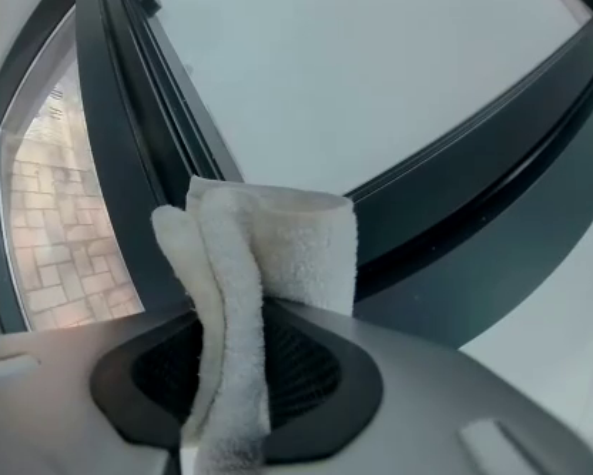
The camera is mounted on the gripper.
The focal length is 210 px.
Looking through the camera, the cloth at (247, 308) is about 10 centimetres away.
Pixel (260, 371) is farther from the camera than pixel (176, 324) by 3 centimetres.
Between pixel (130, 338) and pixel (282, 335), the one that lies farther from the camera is pixel (282, 335).
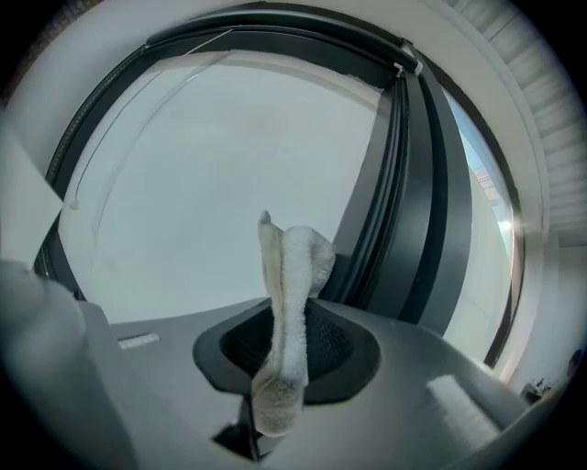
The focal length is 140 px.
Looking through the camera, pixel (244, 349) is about 6 centimetres away.
